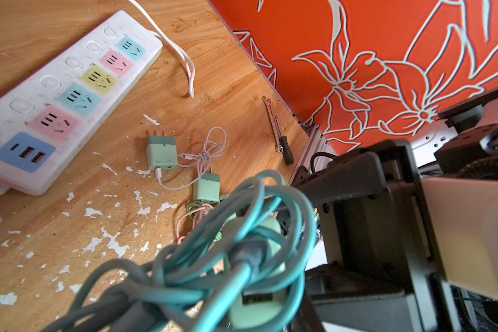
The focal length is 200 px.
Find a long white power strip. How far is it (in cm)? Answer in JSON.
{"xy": [26, 137], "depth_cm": 22.3}
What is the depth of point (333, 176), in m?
0.108
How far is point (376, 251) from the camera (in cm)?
11.9
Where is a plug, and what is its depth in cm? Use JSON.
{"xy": [160, 145], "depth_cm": 31.9}
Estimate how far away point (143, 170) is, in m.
0.316
